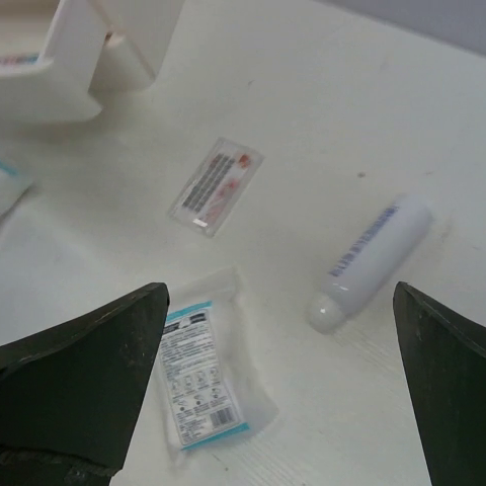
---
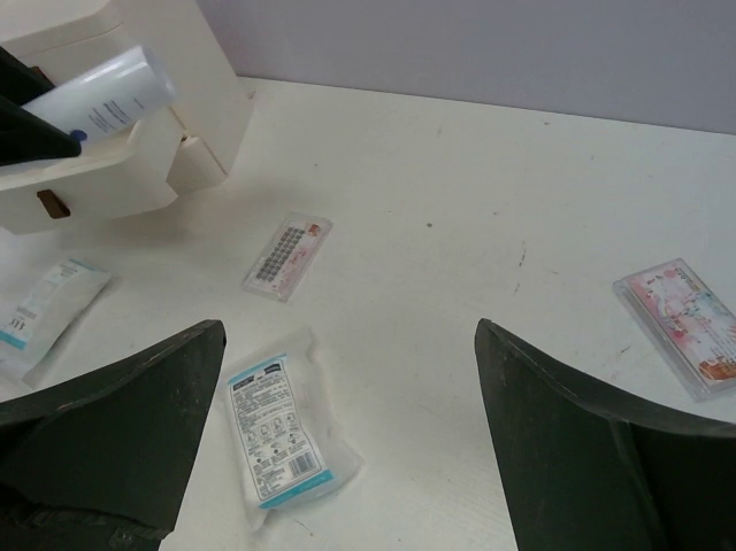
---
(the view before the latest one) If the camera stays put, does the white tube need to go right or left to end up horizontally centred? left
